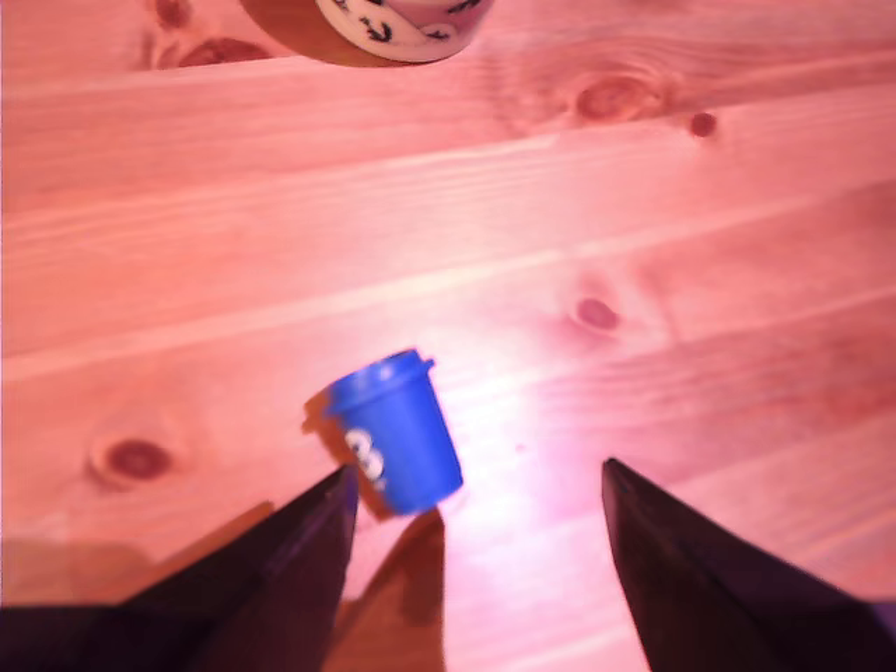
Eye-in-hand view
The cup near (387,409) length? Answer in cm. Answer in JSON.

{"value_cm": 4}

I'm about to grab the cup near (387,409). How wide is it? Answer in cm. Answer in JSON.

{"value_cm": 3}

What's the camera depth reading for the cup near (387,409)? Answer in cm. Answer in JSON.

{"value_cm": 17}

